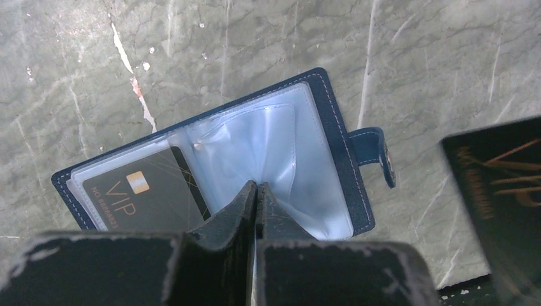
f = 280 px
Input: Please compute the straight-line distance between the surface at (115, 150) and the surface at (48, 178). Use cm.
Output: Roughly 4.2 centimetres in a straight line.
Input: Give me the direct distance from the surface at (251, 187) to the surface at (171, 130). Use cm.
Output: I get 5.6 centimetres.
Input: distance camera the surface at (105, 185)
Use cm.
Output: That's 14.6 centimetres.
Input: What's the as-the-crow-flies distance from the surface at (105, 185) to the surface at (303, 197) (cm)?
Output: Approximately 10.7 centimetres.
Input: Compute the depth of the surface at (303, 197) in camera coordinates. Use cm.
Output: 15.5 centimetres.
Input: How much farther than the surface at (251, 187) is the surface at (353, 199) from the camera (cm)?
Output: Something like 3.0 centimetres.
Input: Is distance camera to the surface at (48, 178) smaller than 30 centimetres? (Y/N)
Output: Y
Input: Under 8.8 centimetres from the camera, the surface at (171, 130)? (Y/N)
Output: N
